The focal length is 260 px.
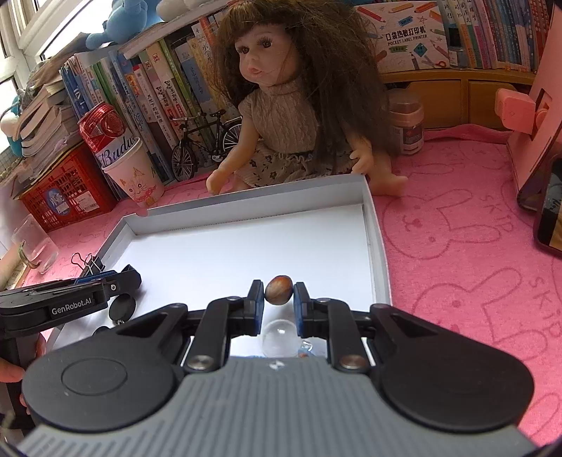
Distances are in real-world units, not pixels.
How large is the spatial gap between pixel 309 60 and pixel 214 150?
223 millimetres

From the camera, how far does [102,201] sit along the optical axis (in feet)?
1.394

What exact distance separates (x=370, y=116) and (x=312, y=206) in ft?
0.351

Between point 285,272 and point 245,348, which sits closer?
point 245,348

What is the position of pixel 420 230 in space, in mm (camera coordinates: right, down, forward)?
(119, 5, 198)

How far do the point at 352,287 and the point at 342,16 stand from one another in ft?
0.785

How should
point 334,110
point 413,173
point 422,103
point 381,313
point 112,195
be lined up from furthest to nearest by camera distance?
point 112,195, point 422,103, point 413,173, point 334,110, point 381,313

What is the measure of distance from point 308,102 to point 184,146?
0.746ft

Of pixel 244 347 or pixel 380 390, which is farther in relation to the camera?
pixel 244 347

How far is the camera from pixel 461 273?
0.155 metres

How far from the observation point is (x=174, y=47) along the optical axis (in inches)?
12.16

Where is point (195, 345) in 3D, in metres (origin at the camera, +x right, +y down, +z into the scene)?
(-0.023, 0.033, 0.063)

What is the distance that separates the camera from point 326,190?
234 millimetres

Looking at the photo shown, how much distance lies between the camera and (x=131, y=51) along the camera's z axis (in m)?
0.288

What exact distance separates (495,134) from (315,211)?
0.277 metres

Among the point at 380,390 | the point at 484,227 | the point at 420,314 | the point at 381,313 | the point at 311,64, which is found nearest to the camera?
the point at 380,390

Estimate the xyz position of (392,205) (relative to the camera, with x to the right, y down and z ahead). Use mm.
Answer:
(107, -18, 229)

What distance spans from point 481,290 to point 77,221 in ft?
2.291

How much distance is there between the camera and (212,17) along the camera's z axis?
0.266 metres

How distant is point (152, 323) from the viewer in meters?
0.076

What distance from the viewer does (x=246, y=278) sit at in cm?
21.2

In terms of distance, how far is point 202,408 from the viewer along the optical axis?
41 mm

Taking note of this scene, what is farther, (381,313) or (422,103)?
(422,103)
